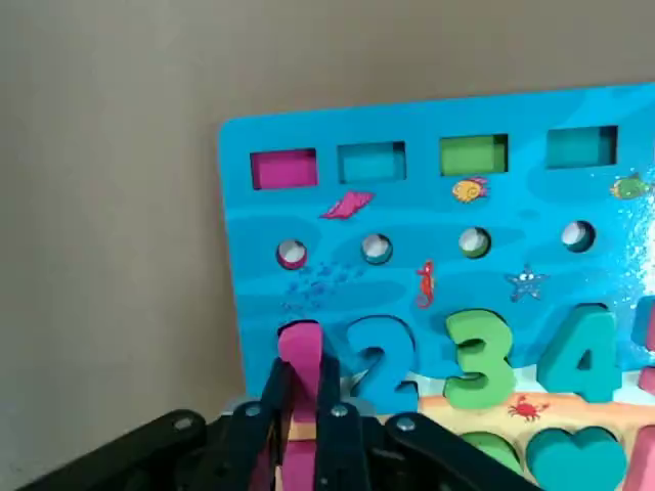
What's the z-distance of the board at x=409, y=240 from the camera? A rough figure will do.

16 cm

